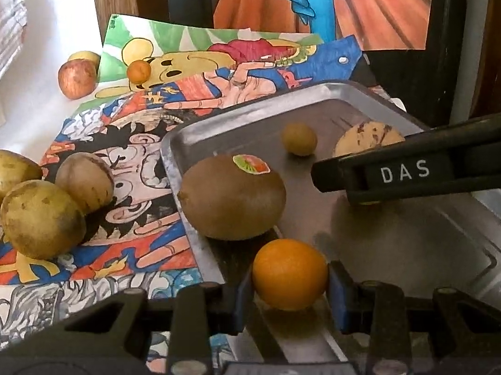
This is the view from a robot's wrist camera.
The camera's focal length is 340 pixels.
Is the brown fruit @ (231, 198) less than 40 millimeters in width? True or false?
false

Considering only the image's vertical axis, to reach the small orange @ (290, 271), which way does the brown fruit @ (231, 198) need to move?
down

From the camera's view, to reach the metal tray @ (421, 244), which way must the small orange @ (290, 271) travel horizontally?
right

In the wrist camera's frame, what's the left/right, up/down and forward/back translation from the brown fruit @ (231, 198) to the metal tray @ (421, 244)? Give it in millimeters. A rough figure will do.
right by 110; down by 29; forward by 21

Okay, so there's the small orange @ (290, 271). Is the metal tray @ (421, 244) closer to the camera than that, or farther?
farther

